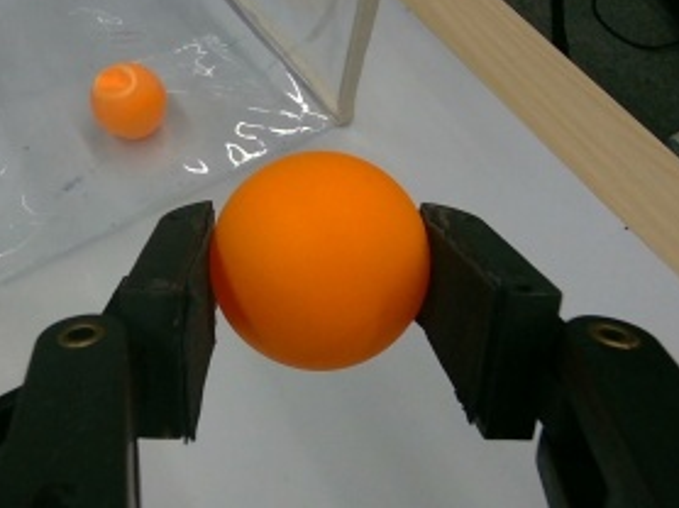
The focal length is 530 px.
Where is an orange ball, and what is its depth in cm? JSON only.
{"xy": [128, 91], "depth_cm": 27.0}
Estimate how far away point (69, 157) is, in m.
0.292
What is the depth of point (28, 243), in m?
0.266
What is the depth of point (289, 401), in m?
0.240
